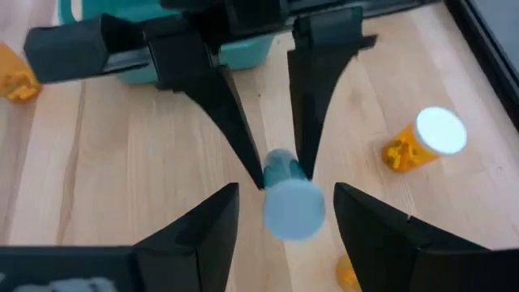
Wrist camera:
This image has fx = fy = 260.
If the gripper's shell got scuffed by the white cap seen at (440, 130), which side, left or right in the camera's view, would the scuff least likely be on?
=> Left
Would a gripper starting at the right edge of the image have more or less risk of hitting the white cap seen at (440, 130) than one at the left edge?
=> More
